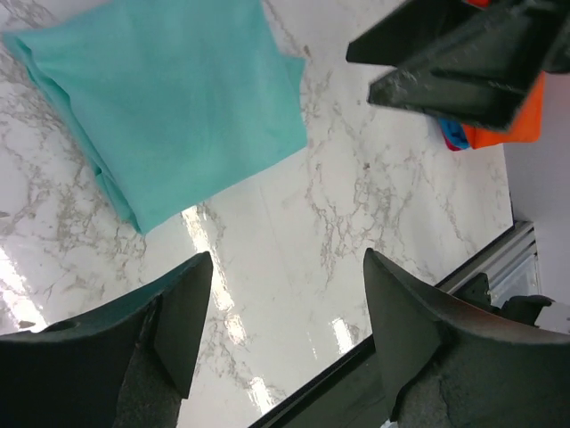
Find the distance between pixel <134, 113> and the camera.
~10.9 inches.
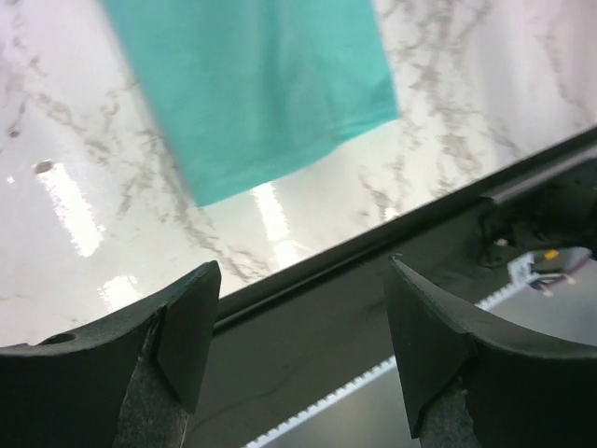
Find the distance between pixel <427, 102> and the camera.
~13.4 inches.
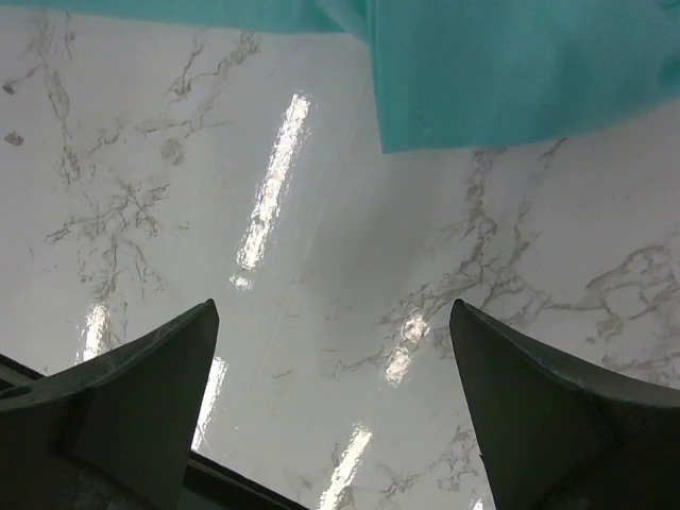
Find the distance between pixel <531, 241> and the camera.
~7.2 inches.
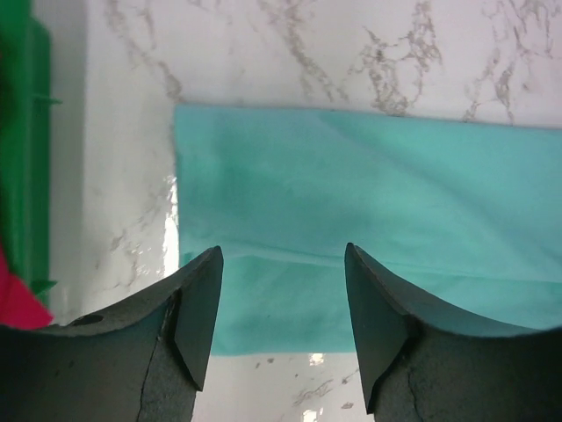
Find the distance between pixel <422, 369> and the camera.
~2.6 inches.
